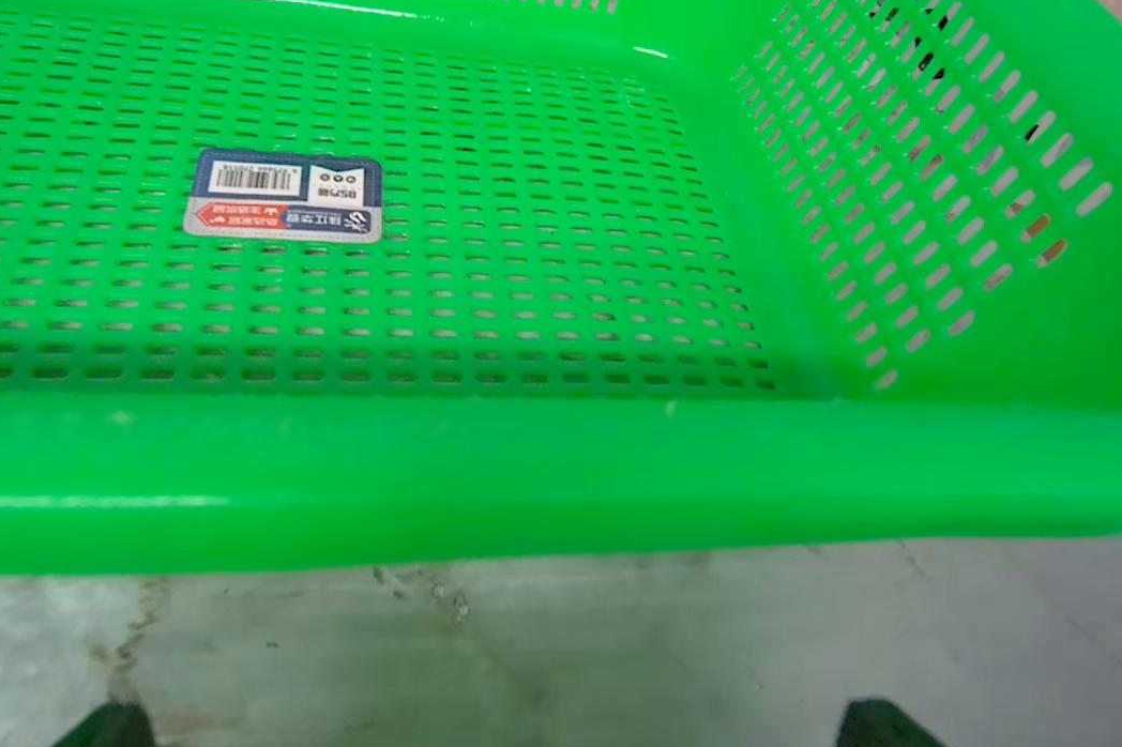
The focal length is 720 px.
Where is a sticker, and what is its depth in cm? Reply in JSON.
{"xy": [261, 195], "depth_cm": 21.4}
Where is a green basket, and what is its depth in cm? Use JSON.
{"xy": [832, 254], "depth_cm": 22.2}
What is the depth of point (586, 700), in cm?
15.4
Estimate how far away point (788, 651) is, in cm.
16.8
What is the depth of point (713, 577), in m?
0.18
